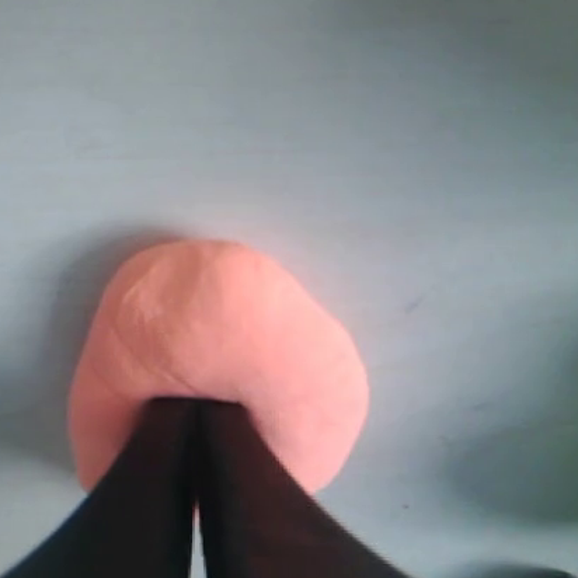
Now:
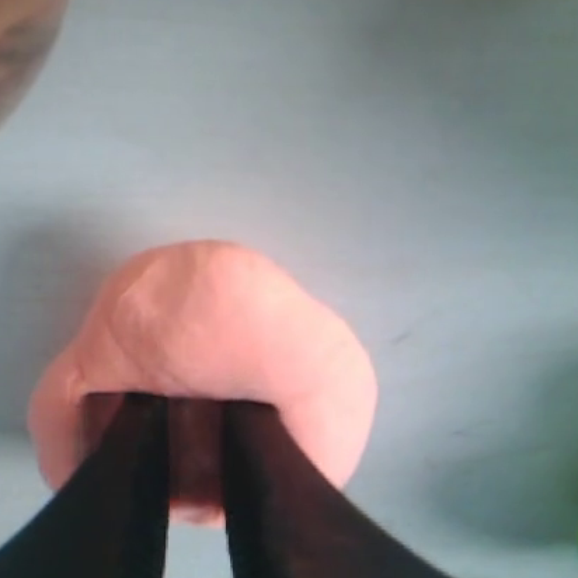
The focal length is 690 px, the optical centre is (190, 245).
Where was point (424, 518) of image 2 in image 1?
[441, 498]
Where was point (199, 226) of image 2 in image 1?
[177, 190]
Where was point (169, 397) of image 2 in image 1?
moved
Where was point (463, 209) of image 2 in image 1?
[478, 157]
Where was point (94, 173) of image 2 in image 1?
[54, 134]
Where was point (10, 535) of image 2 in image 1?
out of view
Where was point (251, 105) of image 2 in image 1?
[229, 47]
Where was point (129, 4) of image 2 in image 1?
out of view
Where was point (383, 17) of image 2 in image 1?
out of view
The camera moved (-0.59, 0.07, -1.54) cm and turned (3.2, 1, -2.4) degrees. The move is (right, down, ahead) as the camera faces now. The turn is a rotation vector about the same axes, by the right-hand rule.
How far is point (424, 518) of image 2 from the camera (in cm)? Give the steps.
Match in image 1: (441, 498)
Lens distortion: small
Without the rotation = (441, 498) rotated by (-3.2, -1, 2.4) degrees = (421, 551)
Parallax in y = 551 − 518 = 33 px
Pixels from centre = 551 − 245 = 306 px
Depth = (focal length × move down − pixels from centre × move ahead) ÷ parallax = (690 × 0.07 − 306 × (-1.54)) ÷ 33 = (48.3 − (-471.24)) ÷ 33 = 519.54 ÷ 33 = 15.7 cm
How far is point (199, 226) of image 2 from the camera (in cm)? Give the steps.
Match in image 1: (177, 190)
Lens distortion: small
Without the rotation = (177, 190) rotated by (-3.2, -1, 2.4) degrees = (167, 228)
Parallax in x = 167 − 199 = -32 px
Pixels from centre = 167 − 190 = -23 px
Depth = (focal length × move right − pixels from centre × move ahead) ÷ parallax = (690 × (-0.59) − (-23) × (-1.54)) ÷ (-32) = (-407.1 − 35.42) ÷ (-32) = -442.52 ÷ (-32) = 13.8 cm
